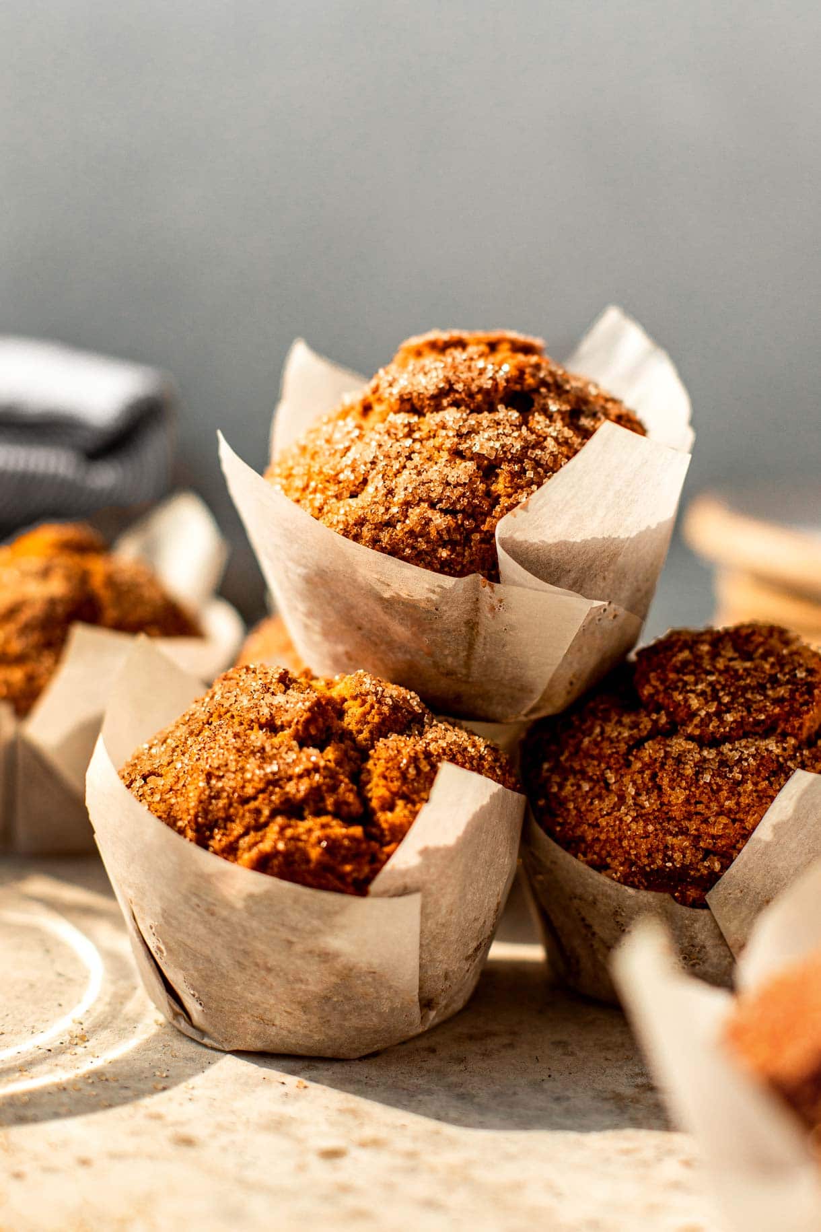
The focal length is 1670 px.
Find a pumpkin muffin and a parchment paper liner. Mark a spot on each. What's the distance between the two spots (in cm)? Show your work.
Pumpkin muffin: at (304, 774), depth ≈ 29.6 cm
Parchment paper liner: at (538, 549), depth ≈ 30.7 cm
Difference in the image plane ≈ 5.9 cm
Depth difference = 30.7 − 29.6 = 1.1 cm
Distance = √(difference in the image plane² + depth difference²) = √(5.9² + 1.1²) = 6.0 cm
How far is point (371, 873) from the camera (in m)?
0.289
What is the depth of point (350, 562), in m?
0.311
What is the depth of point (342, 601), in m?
0.320
